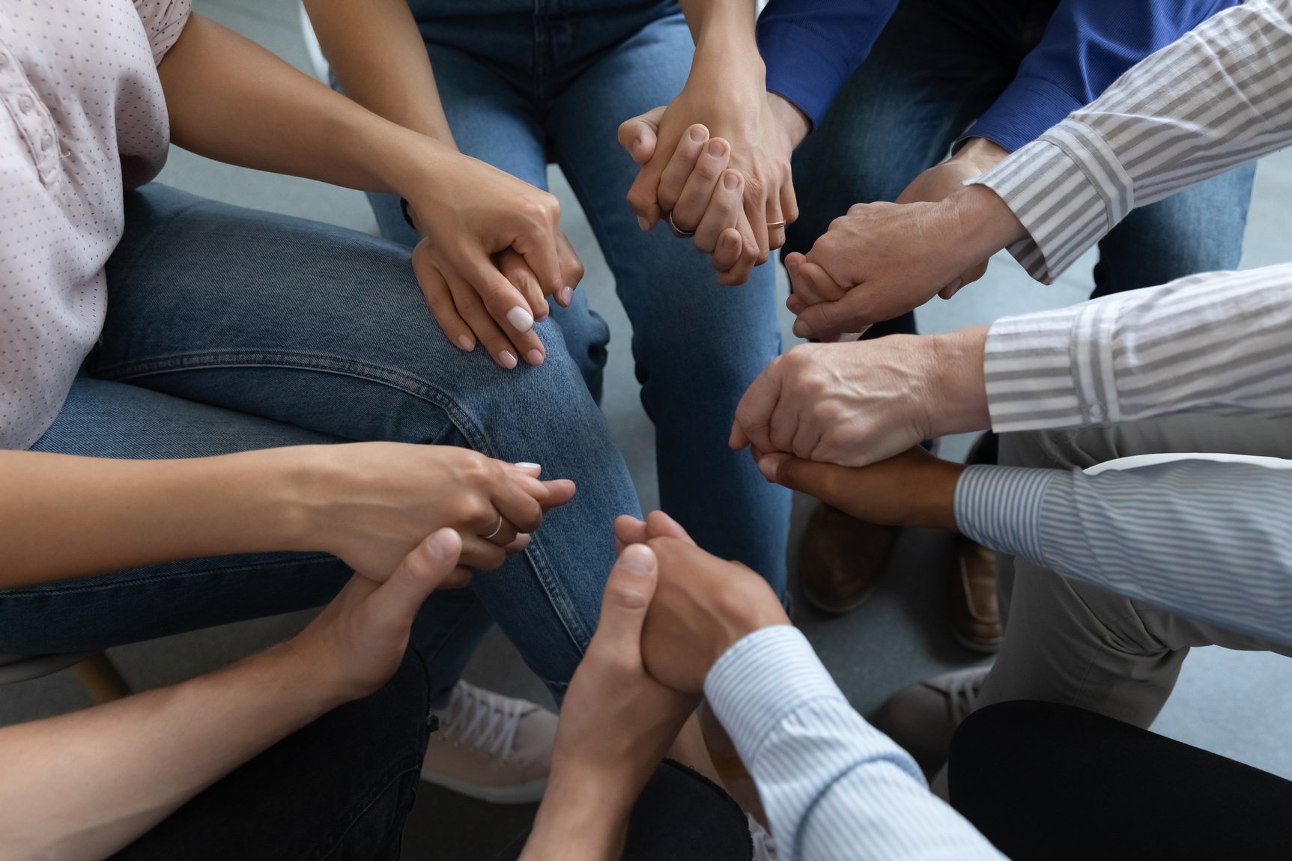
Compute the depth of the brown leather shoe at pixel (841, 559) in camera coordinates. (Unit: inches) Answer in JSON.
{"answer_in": 46.2}
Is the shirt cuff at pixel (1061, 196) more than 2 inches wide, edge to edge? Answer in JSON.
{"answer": true}
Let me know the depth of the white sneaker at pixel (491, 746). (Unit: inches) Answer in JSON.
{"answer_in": 41.5}
